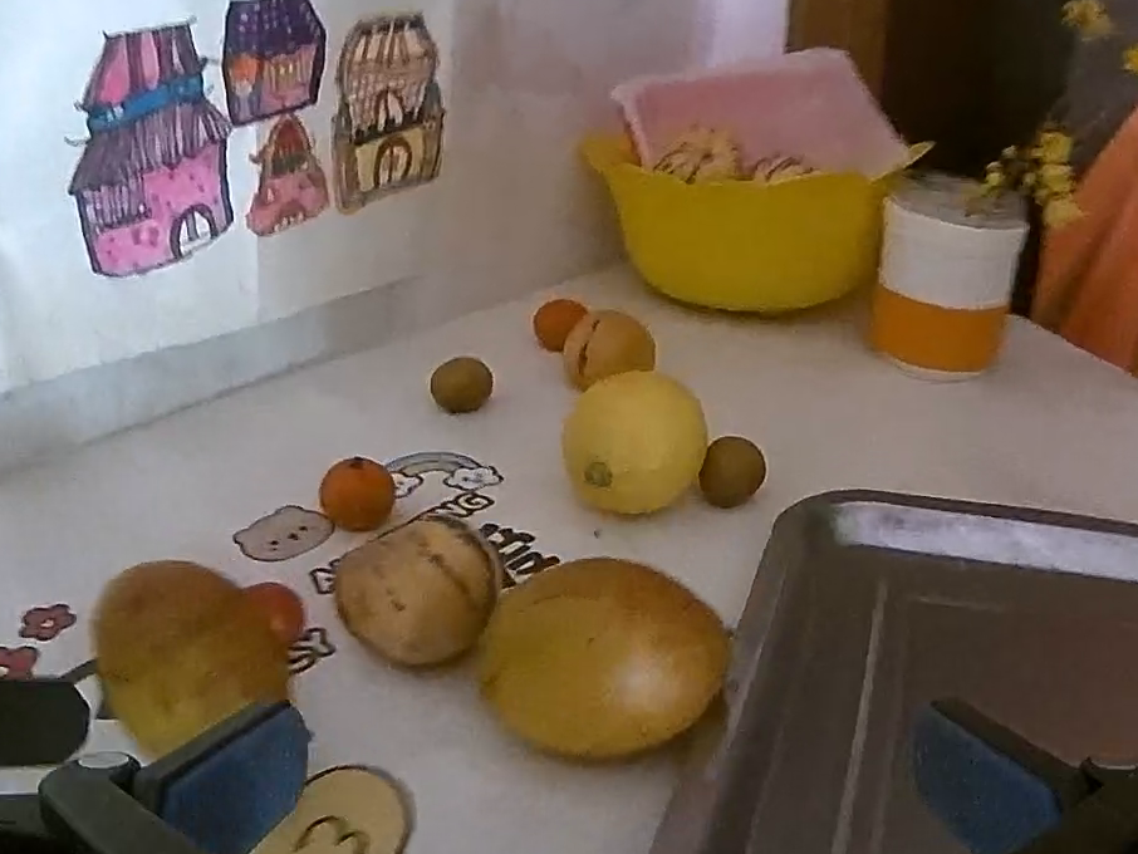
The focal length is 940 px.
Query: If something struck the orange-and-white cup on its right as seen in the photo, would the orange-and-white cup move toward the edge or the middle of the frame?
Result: the middle
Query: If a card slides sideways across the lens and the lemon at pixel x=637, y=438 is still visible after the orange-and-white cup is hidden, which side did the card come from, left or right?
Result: right
